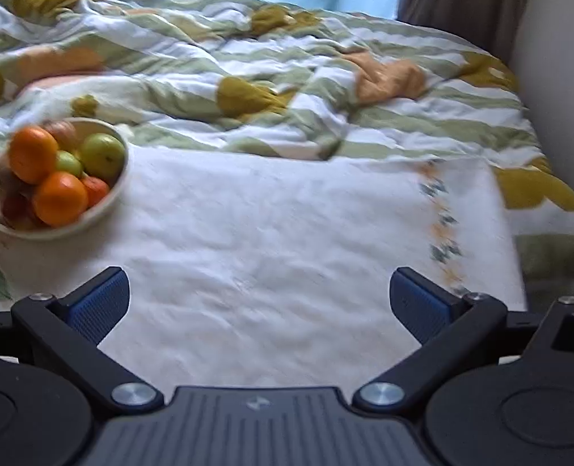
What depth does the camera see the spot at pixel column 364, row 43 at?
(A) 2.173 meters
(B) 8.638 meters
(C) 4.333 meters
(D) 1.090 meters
D
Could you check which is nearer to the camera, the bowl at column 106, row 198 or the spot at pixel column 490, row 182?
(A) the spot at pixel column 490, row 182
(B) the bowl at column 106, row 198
B
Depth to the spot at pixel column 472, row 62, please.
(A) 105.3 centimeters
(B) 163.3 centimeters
A
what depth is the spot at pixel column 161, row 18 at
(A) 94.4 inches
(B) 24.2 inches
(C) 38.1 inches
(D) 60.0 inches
C
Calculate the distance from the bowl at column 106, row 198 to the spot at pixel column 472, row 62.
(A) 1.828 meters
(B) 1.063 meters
B
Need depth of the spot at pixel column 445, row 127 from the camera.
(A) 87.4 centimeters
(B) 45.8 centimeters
A
